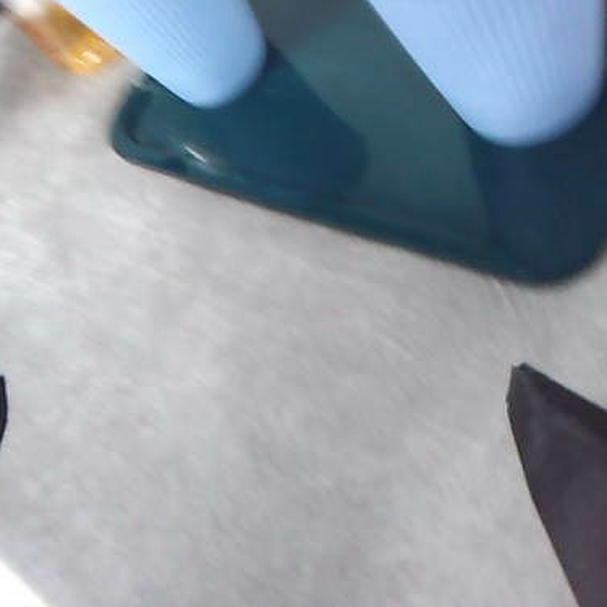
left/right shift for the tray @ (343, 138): 4 cm to the right.
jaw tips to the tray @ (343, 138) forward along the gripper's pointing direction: 22 cm.
